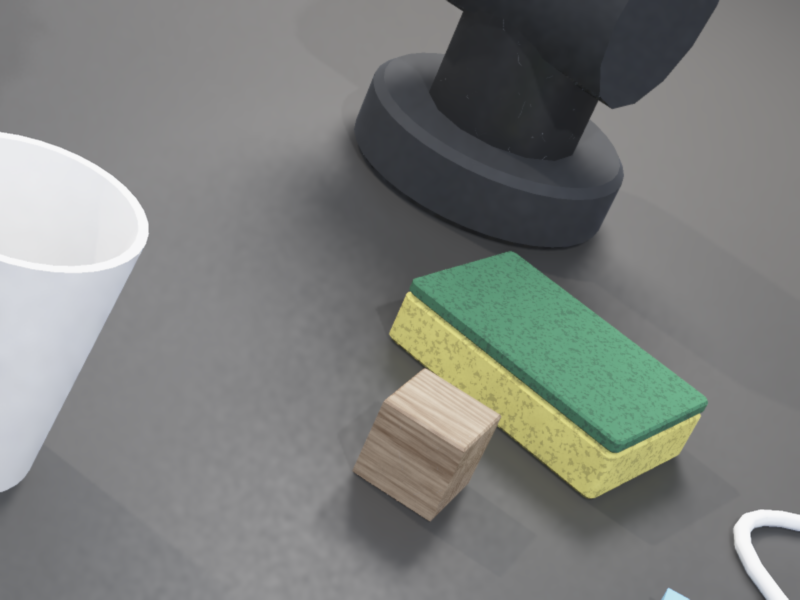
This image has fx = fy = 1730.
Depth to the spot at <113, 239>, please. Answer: 531 millimeters
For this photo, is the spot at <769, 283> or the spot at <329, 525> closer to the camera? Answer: the spot at <329, 525>
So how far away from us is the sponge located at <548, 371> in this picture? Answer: 668 millimeters
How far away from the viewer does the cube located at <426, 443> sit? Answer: 599 millimeters
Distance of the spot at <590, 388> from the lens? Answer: 669 millimeters
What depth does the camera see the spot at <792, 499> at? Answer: 715 millimeters
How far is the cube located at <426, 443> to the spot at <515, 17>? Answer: 259 millimeters
